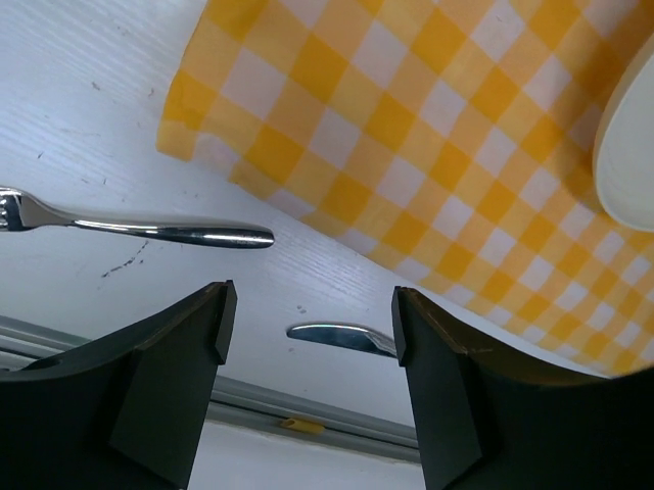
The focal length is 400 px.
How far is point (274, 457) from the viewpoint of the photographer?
0.377 m

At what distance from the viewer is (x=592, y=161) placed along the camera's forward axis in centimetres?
28.6

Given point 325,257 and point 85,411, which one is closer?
point 85,411

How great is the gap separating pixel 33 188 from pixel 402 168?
210 millimetres

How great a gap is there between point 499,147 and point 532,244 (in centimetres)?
9.0

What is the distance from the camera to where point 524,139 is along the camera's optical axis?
0.265 metres

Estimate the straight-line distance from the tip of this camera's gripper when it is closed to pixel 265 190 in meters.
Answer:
0.098

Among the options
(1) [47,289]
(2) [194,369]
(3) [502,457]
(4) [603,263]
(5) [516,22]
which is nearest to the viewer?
(3) [502,457]

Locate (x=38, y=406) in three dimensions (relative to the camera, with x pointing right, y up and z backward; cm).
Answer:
(-4.0, -2.2, -5.5)

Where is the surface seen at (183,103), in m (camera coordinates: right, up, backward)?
(-0.068, 0.069, -0.190)

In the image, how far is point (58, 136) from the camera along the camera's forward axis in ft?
0.683

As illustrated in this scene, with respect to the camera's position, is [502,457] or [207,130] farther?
[207,130]

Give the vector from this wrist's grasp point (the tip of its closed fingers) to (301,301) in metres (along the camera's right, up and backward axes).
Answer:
(-0.013, -0.023, -0.149)

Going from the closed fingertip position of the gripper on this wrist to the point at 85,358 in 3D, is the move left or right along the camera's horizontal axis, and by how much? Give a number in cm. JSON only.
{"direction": "left", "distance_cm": 4.2}

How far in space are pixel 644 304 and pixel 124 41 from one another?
1.541ft

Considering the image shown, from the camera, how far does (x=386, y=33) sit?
0.692ft

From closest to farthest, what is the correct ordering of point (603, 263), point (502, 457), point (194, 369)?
point (502, 457), point (194, 369), point (603, 263)

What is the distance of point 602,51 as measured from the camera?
0.246m

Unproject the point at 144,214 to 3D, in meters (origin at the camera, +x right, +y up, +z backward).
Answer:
(-0.109, 0.020, -0.240)

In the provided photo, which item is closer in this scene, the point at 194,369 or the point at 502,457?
the point at 502,457

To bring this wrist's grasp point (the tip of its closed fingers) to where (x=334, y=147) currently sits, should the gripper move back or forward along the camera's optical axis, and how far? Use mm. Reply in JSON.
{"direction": "forward", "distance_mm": 75}

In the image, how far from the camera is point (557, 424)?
0.165 feet

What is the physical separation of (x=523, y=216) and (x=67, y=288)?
315 mm

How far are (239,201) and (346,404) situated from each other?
0.738ft

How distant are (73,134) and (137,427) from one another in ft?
0.609

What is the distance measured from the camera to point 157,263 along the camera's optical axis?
0.845 ft

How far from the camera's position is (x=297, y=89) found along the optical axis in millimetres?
205
